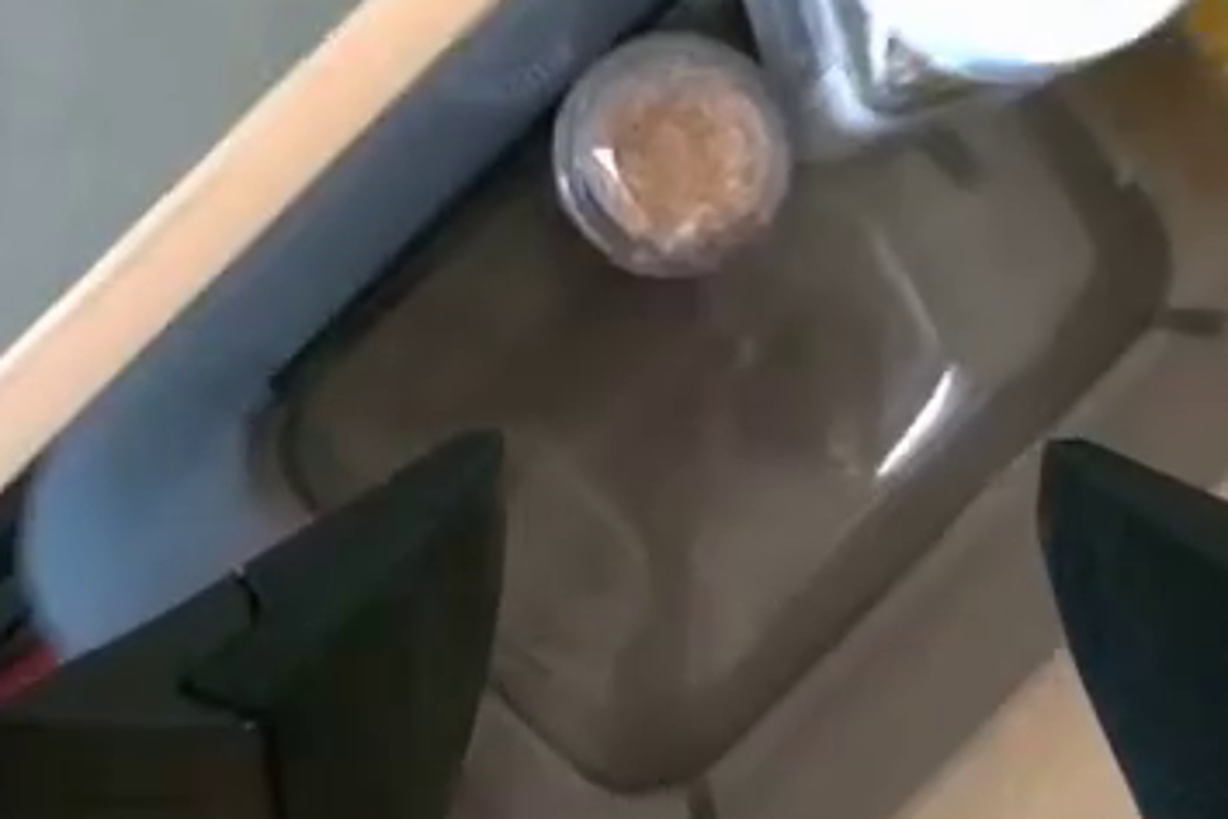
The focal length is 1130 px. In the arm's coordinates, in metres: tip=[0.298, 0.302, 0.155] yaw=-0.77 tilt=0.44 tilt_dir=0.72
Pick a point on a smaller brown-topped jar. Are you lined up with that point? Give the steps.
Smaller brown-topped jar: pixel (667, 154)
Spot straight below the gripper: (704, 431)
Error right in the picture ≈ -0.009 m
Error up in the picture ≈ 0.045 m
Picture right, in the arm's axes = (cos(yaw), sin(yaw)) = (cos(-0.77), sin(-0.77)) = (0.718, -0.696)
Picture up, in the arm's axes = (-sin(yaw), cos(yaw)) = (0.696, 0.718)
Move = error right * picture right + error up * picture up = -0.009 * (0.718, -0.696) + 0.045 * (0.696, 0.718) = (0.025, 0.039) m
New position = tip + move = (0.298, 0.302) + (0.025, 0.039) = (0.323, 0.341) m
Distance to move = sqrt(0.025^2 + 0.039^2) = 0.046 m
Lined up (within 0.02 m)? 0.046 >= 0.02, so no
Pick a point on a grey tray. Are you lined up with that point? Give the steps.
Grey tray: pixel (702, 515)
Spot straight below the gripper: (704, 431)
Error right in the picture ≈ 0.000 m
Error up in the picture ≈ -0.018 m
Picture right, in the arm's axes = (cos(yaw), sin(yaw)) = (cos(-0.77), sin(-0.77)) = (0.718, -0.696)
Picture up, in the arm's axes = (-sin(yaw), cos(yaw)) = (0.696, 0.718)
Move = error right * picture right + error up * picture up = 0.000 * (0.718, -0.696) + (-0.018) * (0.696, 0.718) = (-0.013, -0.013) m
New position = tip + move = (0.298, 0.302) + (-0.013, -0.013) = (0.285, 0.289) m
Distance to move = sqrt((-0.013)^2 + (-0.013)^2) = 0.018 m
Lined up (within 0.02 m)? 0.018 < 0.02, so yes
